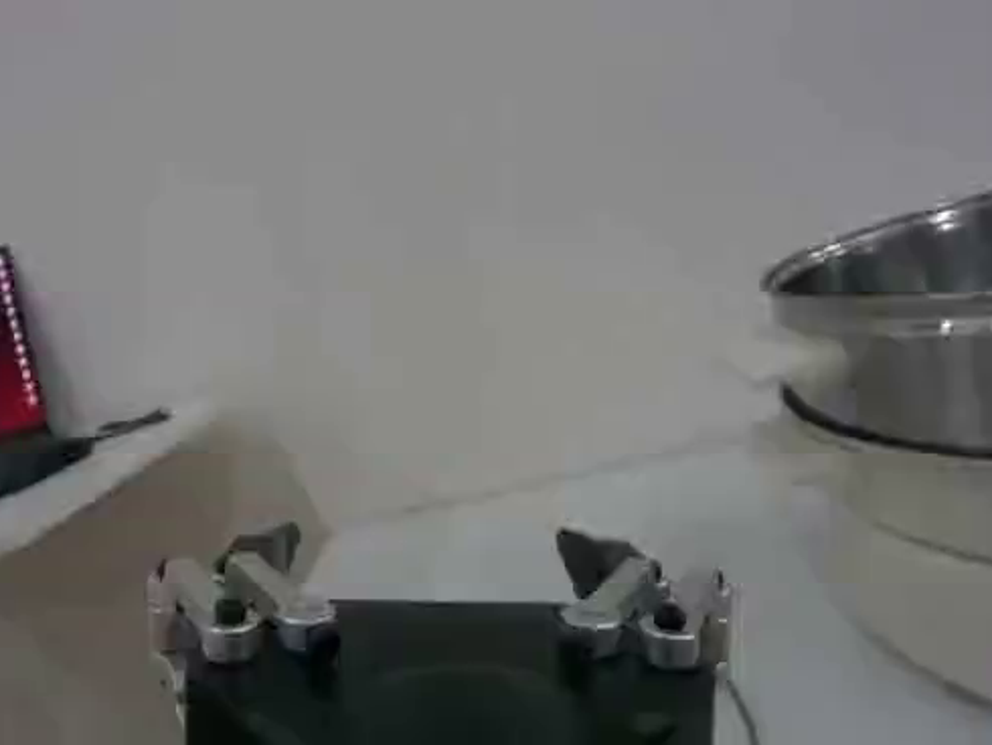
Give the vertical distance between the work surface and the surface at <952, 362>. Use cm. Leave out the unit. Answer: 19.6
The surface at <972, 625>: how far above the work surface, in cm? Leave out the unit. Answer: 5.8
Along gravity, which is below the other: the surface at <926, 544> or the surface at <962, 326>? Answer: surface at <926, 544>
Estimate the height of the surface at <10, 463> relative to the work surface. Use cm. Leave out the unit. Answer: 24.0
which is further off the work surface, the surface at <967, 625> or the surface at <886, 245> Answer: surface at <886, 245>
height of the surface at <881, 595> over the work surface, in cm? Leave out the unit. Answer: 5.0
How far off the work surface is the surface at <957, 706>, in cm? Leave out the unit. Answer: 0.0
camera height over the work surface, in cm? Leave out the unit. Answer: 32.0
